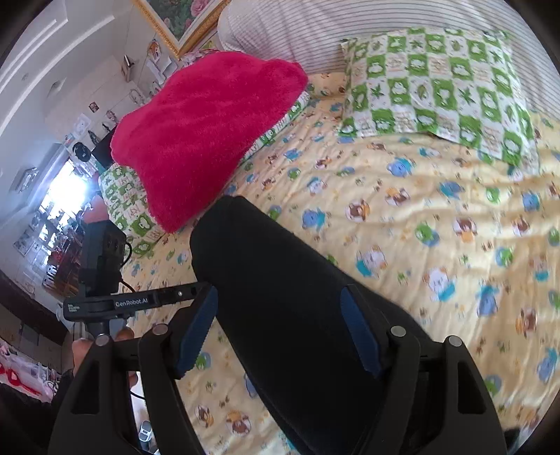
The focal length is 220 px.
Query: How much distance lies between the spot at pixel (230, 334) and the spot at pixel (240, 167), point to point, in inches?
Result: About 13.1 in.
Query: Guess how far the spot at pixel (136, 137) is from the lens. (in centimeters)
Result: About 33.4 cm.
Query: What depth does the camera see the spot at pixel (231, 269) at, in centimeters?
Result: About 25.3 cm.
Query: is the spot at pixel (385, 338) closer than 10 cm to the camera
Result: Yes.
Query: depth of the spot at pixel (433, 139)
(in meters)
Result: About 0.232 m.
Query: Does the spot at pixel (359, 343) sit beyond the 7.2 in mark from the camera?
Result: No.
